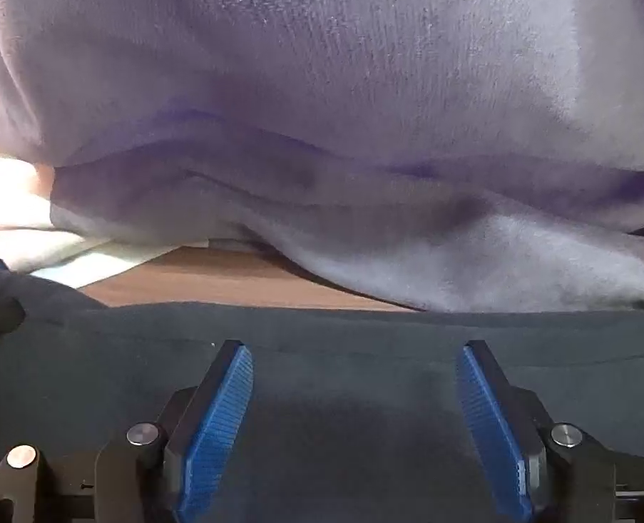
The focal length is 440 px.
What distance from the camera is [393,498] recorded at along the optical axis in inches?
4.76

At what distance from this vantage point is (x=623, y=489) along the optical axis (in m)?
0.060

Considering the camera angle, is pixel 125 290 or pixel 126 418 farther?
pixel 125 290

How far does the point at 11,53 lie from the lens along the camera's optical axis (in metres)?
0.104

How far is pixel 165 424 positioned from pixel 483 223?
144 millimetres

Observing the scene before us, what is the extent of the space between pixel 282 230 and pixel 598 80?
0.492 feet

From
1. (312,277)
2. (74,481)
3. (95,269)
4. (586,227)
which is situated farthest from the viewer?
(95,269)

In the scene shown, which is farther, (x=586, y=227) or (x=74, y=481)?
(x=586, y=227)

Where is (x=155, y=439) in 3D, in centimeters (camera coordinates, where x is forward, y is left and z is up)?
(7.5, 3.2, -3.4)

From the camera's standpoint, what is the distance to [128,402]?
144mm

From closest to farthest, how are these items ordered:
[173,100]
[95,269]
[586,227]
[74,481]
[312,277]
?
1. [74,481]
2. [173,100]
3. [586,227]
4. [312,277]
5. [95,269]

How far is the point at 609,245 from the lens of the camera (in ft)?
0.525

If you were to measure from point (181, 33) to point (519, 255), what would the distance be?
5.80 inches

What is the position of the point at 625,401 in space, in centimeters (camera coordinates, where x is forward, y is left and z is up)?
(12.1, -10.5, -5.2)

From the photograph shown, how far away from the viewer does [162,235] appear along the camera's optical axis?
0.226 m

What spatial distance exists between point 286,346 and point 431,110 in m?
0.092

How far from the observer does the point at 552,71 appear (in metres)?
0.097

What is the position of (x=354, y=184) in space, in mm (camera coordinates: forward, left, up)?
(185, -14, 33)

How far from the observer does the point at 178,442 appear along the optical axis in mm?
75

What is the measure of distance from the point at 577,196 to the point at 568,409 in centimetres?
9.8

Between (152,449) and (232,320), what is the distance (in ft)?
0.281

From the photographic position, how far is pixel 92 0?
79mm

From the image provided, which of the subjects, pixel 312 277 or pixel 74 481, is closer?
pixel 74 481
